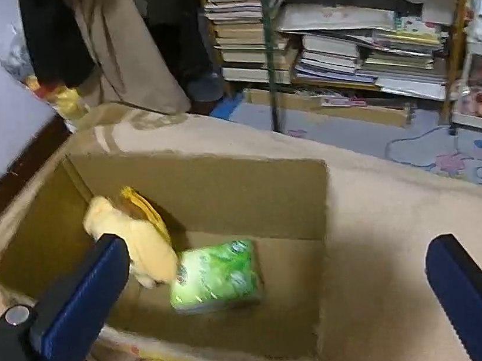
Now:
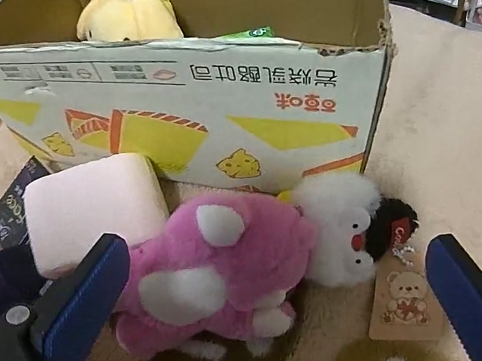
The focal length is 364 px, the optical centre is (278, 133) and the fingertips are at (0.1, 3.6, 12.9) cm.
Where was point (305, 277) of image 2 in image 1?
out of view
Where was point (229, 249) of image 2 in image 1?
out of view
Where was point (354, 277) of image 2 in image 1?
out of view
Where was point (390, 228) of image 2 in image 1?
out of view
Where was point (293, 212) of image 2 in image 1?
out of view
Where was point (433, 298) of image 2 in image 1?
out of view
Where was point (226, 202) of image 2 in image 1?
out of view
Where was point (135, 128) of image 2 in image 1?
[148, 350]
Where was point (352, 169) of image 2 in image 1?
out of view
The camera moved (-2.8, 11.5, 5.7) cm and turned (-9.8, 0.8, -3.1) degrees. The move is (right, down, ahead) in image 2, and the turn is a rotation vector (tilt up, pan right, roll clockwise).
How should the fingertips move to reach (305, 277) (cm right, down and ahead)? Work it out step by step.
Match in image 1: out of view, so can't triangulate
Depth by eye ≈ 16.7 cm
Right of the camera ≈ 1.3 cm
Down from the camera ≈ 7.0 cm
From the fingertips = (right, down, depth) − fingertips = (1.3, 7.0, 16.7) − (0.1, 3.6, 12.9) = (1.2, 3.4, 3.8) cm
Is that point where the fingertips would close? no
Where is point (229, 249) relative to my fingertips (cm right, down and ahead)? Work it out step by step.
Match in image 1: out of view, so can't triangulate
Depth by eye ≈ 13.9 cm
Right of the camera ≈ -2.0 cm
Down from the camera ≈ 4.6 cm
From the fingertips = (right, down, depth) − fingertips = (-2.0, 4.6, 13.9) − (0.1, 3.6, 12.9) = (-2.1, 1.0, 1.0) cm
Is that point where the fingertips would close? maybe
